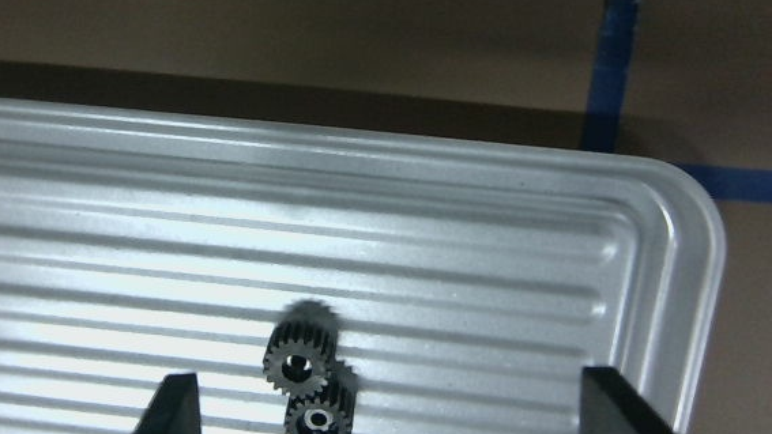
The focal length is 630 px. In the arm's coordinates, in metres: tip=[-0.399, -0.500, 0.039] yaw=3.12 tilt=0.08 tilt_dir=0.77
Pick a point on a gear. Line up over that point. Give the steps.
Gear: pixel (298, 358)
Going straight down, the gripper lands at: (383, 316)
Gap right in the picture ≈ -0.027 m
Gap up in the picture ≈ -0.012 m
Picture right, in the arm's axes = (cos(yaw), sin(yaw)) = (cos(3.12), sin(3.12)) = (-1.000, 0.022)
Picture up, in the arm's axes = (-sin(yaw), cos(yaw)) = (-0.022, -1.000)
Move = gap right · picture right + gap up · picture up = -0.027 · (-1.000, 0.022) + (-0.012) · (-0.022, -1.000) = (0.027, 0.011) m
Target = tip + move = (-0.399, -0.500) + (0.027, 0.011) = (-0.372, -0.489) m
Distance to move = √(0.027² + 0.011²) = 0.029 m
Already lined up (within 0.02 m)? 0.029 ≥ 0.02, so no
